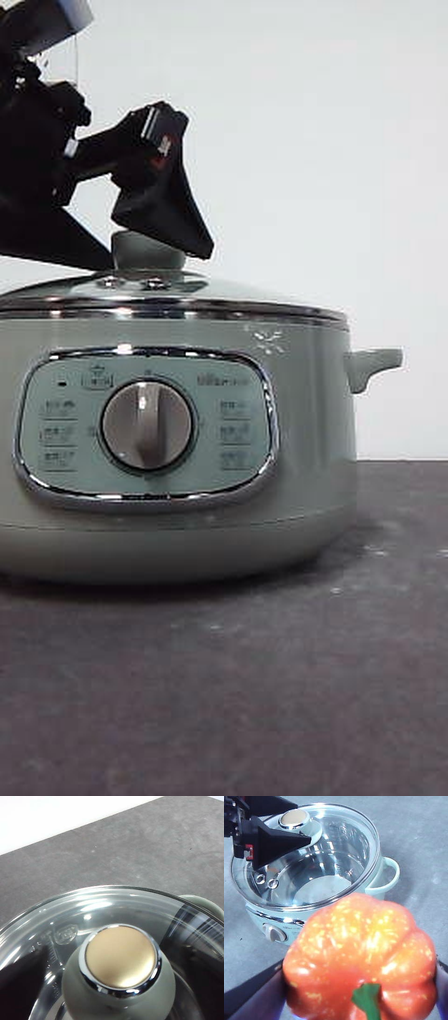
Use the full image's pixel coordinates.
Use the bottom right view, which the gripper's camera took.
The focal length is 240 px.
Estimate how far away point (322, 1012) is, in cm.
6.1
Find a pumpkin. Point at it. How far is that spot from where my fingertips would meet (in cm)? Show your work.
Where the fingertips would meet: pixel (360, 964), depth ≈ 13.4 cm
Pumpkin: pixel (362, 967), depth ≈ 9.9 cm
Forward = object depth − fingertip depth = 9.9 − 13.4 = -3.5 cm
Right of the fingertips ≈ 0.1 cm
Down from the fingertips ≈ -0.6 cm
Distance = √(forward² + right² + down²) = √((-3.5)² + 0.1² + (-0.6)²) = 3.6 cm
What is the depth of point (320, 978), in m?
0.097
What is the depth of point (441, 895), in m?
0.481
